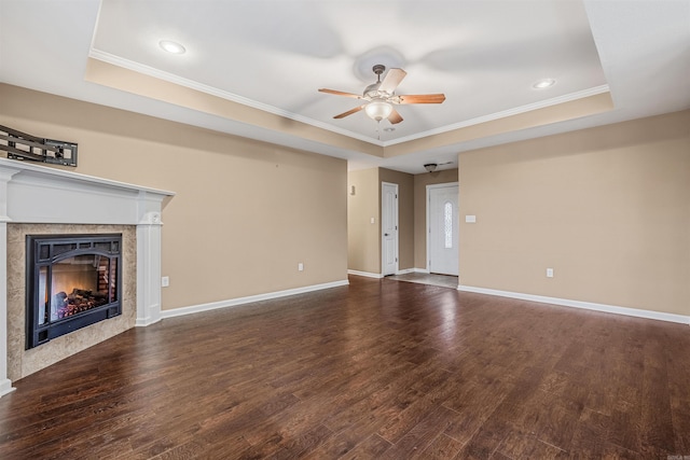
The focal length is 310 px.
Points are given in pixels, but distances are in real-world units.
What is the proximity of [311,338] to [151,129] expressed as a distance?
307cm

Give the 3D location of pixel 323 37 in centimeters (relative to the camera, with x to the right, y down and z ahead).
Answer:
(-18, -163, 261)

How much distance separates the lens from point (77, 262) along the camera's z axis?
2799 millimetres

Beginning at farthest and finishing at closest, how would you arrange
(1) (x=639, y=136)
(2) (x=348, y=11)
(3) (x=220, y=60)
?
(1) (x=639, y=136) → (3) (x=220, y=60) → (2) (x=348, y=11)

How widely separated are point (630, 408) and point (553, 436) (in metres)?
0.68

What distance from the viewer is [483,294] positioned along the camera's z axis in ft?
16.6

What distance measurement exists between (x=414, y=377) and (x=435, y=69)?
289 cm

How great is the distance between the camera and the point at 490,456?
149cm

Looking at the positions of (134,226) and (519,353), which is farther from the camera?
(134,226)

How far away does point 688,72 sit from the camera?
270 cm

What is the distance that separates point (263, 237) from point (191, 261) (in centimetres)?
107

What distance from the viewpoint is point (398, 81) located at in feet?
9.13

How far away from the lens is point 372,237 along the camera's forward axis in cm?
677

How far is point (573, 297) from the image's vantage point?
4.32 metres

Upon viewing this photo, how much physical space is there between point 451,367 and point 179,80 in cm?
389

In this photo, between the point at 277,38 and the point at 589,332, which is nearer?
the point at 277,38

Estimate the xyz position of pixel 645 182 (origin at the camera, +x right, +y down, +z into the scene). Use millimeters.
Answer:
(3703, -585, 3811)

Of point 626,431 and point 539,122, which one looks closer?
point 626,431

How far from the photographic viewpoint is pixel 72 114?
3186mm

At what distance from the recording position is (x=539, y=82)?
11.2ft

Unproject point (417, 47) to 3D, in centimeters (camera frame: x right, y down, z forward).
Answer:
(65, -164, 278)

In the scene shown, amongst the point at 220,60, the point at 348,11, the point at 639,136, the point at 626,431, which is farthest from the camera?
the point at 639,136

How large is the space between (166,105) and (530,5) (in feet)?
11.4
